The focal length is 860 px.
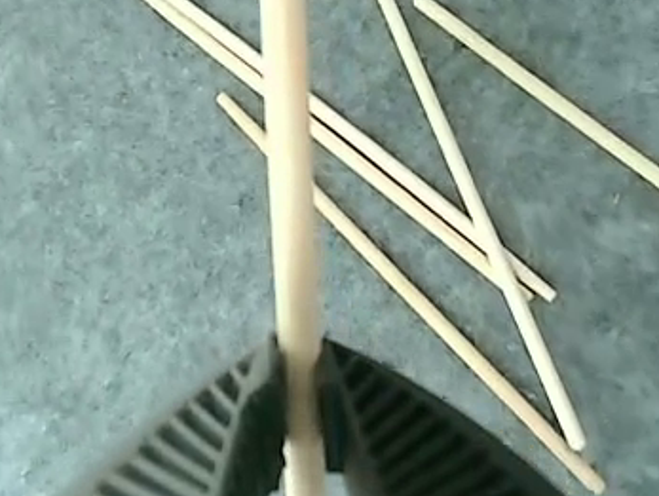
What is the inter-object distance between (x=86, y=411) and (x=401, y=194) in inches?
5.55

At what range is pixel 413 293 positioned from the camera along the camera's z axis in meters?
0.291

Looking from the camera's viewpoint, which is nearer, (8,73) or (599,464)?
(599,464)

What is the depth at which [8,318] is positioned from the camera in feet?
1.097

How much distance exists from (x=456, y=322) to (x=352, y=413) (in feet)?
0.585

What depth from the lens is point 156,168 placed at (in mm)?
320

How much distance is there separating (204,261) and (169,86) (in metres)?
0.067

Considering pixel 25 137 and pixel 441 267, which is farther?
pixel 25 137

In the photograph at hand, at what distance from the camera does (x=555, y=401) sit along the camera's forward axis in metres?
0.276

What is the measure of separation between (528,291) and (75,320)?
16.7cm

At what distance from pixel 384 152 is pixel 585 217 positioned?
72 millimetres

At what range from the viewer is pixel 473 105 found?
28.9 centimetres

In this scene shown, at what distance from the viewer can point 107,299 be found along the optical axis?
323mm

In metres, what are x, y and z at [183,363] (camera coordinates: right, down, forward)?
(-0.052, 0.041, 0.313)

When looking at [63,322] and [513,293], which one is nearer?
[513,293]

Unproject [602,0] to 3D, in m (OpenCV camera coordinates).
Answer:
(0.091, -0.082, 0.277)

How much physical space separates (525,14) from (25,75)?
7.55 inches

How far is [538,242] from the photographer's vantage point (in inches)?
11.04

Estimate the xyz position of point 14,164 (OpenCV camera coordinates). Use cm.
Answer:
(-12.1, -3.2, 33.7)

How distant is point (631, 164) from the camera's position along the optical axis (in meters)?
0.272

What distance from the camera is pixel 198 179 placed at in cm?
31.5
